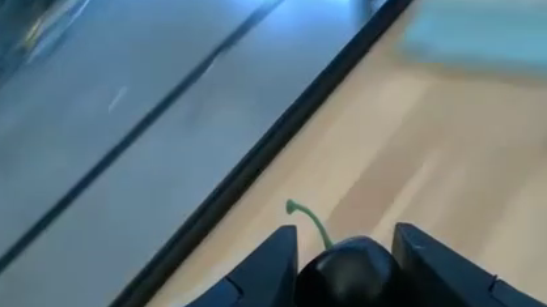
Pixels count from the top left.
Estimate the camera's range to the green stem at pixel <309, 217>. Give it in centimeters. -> ~43.5 cm
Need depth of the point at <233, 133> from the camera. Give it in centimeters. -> ~176.5 cm
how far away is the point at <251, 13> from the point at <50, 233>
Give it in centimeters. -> ~140.6 cm
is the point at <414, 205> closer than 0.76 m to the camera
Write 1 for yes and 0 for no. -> 1
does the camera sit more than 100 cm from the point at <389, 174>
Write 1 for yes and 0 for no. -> 0
